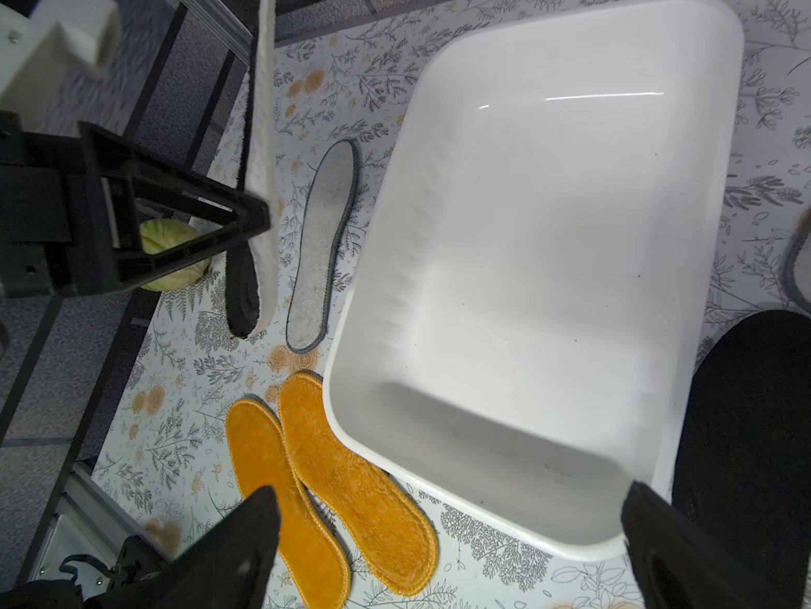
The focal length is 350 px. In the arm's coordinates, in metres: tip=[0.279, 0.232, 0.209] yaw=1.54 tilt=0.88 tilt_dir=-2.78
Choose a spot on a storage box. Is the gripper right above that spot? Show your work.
Storage box: at (539, 261)
Where the gripper would land: (557, 460)
Offset right in the picture ≈ -0.001 m
Offset up in the picture ≈ 0.151 m
Picture right, in the arm's axes = (cos(yaw), sin(yaw)) = (cos(1.54), sin(1.54)) = (0.031, 1.000)
Picture up, in the arm's axes = (-sin(yaw), cos(yaw)) = (-1.000, 0.031)
Move = offset right * picture right + offset up * picture up = -0.001 * (0.031, 1.000) + 0.151 * (-1.000, 0.031) = (-0.151, 0.004) m
Target = tip + move = (0.279, 0.232) + (-0.151, 0.004) = (0.128, 0.236) m
Length of the move = sqrt((-0.151)^2 + 0.004^2) = 0.151 m
Lined up (within 0.02 m)? 0.151 >= 0.02, so no
